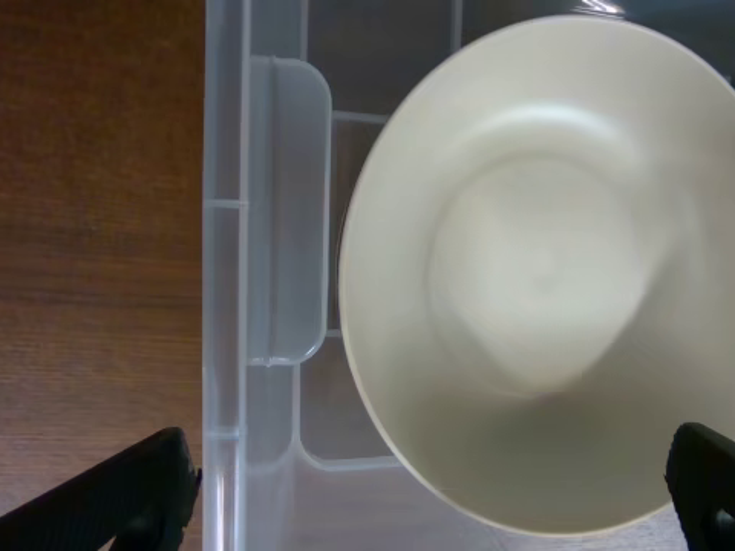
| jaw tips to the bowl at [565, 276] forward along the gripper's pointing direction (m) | 0.15 |
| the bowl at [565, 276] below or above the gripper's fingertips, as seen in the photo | above |
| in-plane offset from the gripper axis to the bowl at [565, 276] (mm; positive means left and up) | -63, -35 |
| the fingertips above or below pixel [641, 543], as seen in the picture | above |
